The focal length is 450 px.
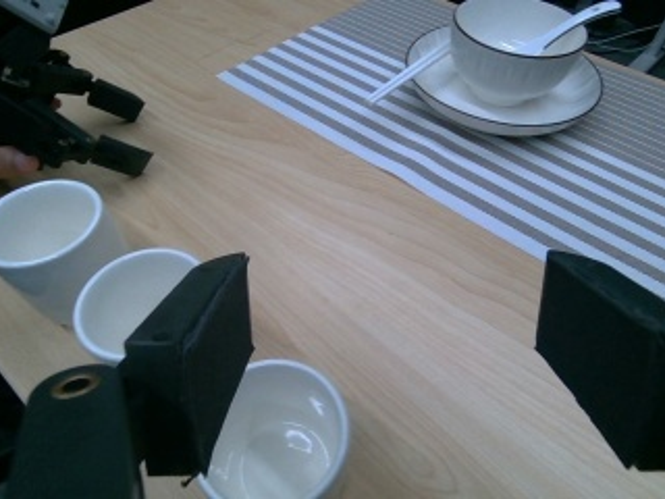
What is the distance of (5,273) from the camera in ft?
0.785

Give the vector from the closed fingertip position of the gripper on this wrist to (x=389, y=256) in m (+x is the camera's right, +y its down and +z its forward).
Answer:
(0.026, -0.003, 0.208)

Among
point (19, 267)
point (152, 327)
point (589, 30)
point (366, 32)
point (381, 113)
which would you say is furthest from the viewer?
point (589, 30)

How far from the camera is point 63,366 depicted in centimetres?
27.2

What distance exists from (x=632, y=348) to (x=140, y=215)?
34.1 cm

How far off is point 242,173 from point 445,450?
0.256 metres

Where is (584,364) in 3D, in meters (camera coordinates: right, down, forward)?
(0.048, 0.022, 0.083)

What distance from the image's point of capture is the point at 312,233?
1.094 ft

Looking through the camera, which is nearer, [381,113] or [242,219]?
[242,219]

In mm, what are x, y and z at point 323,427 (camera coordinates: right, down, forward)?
(-4, 88, 222)

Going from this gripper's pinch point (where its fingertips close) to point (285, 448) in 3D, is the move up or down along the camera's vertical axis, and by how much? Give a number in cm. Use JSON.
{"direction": "down", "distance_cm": 9.5}

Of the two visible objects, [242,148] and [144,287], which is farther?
[242,148]

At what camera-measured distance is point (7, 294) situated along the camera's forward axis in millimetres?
305

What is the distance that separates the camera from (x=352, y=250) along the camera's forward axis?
32.4 centimetres

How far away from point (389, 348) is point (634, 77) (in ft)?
1.387

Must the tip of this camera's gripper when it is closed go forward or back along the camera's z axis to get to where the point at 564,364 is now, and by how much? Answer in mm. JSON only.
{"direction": "back", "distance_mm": 22}

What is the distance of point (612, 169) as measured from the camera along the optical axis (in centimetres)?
37.5

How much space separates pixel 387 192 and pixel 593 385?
0.943ft

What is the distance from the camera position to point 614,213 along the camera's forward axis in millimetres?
344

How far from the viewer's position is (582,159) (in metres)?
0.384

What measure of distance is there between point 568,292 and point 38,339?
303mm

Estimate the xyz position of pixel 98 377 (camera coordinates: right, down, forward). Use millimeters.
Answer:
(-34, 19, 67)

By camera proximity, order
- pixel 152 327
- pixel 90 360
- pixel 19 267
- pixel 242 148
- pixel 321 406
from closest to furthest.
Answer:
pixel 152 327, pixel 321 406, pixel 19 267, pixel 90 360, pixel 242 148

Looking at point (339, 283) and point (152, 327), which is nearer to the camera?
point (152, 327)

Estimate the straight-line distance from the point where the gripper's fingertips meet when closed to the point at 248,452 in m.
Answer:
0.167

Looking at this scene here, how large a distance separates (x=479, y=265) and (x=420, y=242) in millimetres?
44

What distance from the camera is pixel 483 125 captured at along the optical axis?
1.235 feet
